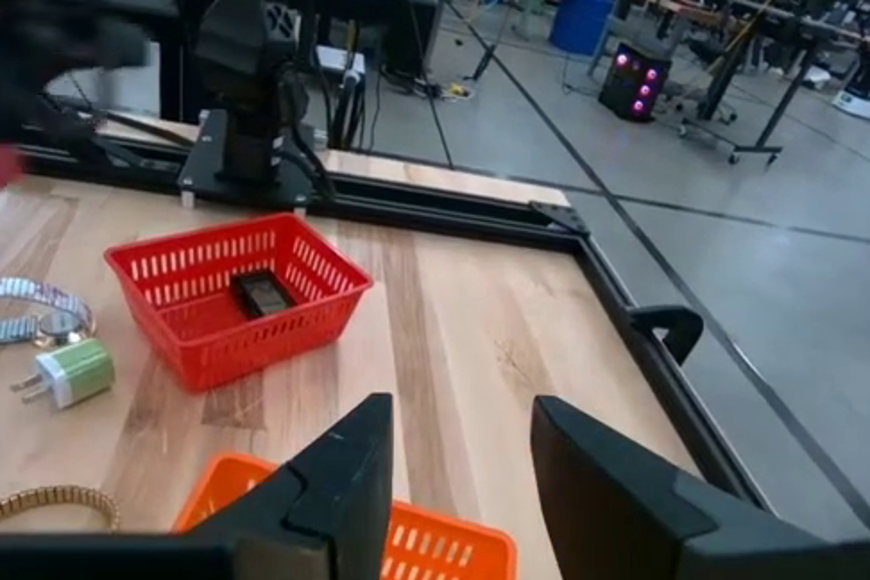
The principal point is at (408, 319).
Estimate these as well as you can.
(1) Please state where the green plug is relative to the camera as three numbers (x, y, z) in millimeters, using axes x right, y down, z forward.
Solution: -203, 30, 343
